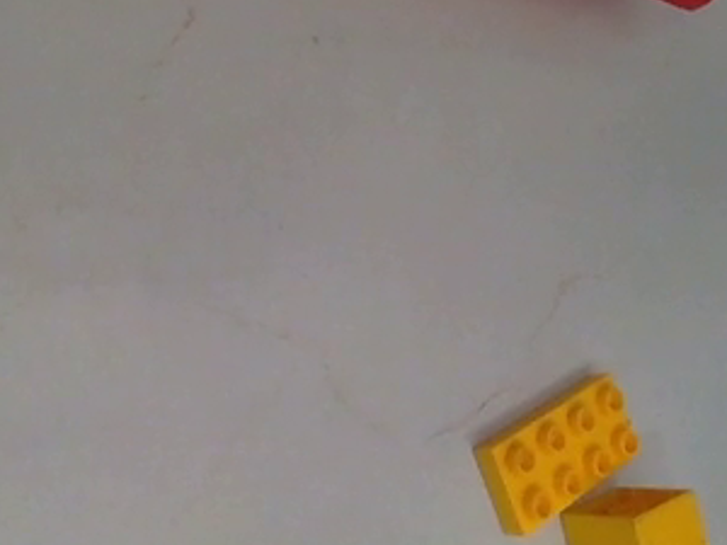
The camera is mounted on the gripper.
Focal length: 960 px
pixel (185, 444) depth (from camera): 255 mm
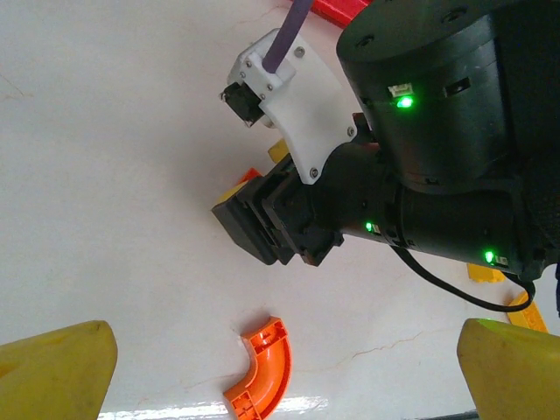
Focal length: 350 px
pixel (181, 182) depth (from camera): 280 mm
